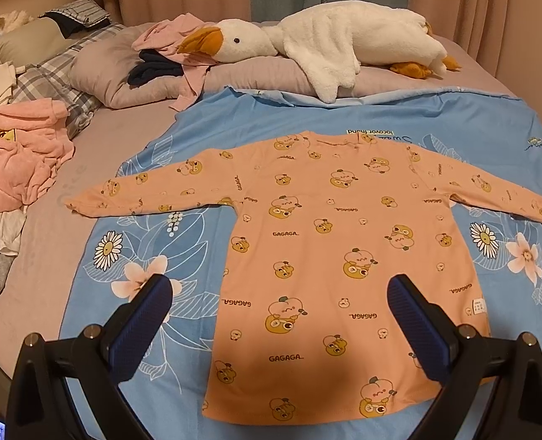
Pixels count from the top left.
1. How far back from the lens is the fluffy white plush goose at pixel (340, 35)? A rough figure will do.
50 cm
2. As seen in the photo, which lies farther from the camera: point (414, 375) or point (252, 222)?
Point (252, 222)
3. Which of point (284, 122) and point (159, 283) is the camera farther from?
Point (284, 122)
